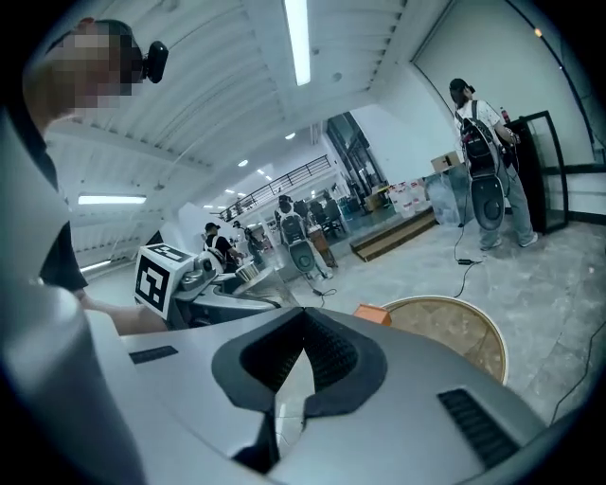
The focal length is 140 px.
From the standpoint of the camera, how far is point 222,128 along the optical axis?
180.1 centimetres

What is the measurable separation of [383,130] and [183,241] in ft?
17.986

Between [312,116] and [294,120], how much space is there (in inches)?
15.17

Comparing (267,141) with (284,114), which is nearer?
(284,114)

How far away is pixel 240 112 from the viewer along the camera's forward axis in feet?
5.453

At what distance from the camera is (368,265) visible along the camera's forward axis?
1973 mm

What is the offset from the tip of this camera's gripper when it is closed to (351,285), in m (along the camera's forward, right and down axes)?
(1.609, 0.625, 0.547)

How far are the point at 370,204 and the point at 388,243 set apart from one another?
2.603 metres

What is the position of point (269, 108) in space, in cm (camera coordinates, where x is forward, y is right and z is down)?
(187.3, -56.2, -217.2)

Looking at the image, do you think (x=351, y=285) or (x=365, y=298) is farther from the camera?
(x=351, y=285)

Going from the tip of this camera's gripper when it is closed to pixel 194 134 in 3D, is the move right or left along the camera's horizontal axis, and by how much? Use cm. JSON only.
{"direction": "left", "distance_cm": 164.4}

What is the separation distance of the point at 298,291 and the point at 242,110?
3.004m

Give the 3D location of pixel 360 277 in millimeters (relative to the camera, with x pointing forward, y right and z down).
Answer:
(1805, 765, 518)

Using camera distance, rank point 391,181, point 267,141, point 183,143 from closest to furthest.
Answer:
point 183,143 → point 267,141 → point 391,181

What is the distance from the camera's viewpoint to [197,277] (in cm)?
14.9

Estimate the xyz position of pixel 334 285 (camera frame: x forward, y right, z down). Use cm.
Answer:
(192.3, 44.3, 66.2)

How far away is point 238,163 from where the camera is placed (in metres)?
2.597

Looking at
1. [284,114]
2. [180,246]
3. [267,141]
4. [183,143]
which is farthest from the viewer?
[180,246]

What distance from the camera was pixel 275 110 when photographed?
6.488 feet

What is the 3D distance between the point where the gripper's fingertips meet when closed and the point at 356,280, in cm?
188.1

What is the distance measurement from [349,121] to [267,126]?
357.4 centimetres

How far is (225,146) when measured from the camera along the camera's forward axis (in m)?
2.291

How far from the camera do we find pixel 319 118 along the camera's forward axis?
2.356m

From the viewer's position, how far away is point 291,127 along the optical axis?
238.8 centimetres

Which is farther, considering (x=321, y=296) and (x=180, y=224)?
(x=180, y=224)

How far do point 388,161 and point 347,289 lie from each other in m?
3.442

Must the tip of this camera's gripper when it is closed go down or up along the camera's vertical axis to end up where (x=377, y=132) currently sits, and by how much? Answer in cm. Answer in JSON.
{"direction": "up", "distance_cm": 272.8}
